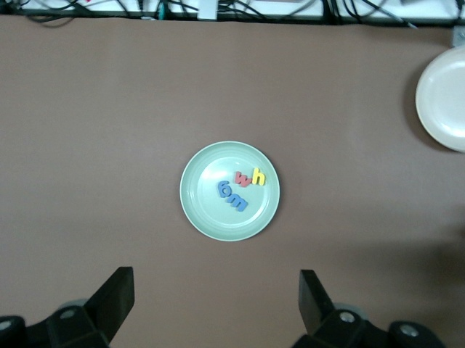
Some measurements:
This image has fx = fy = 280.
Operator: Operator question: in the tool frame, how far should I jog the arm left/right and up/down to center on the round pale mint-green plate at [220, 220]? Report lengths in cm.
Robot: 2.0 centimeters left; 6.4 centimeters down
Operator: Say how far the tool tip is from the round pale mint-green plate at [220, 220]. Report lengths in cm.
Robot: about 41.9 centimeters
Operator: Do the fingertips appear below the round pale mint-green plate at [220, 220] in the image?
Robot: yes
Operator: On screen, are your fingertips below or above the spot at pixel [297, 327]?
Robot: above
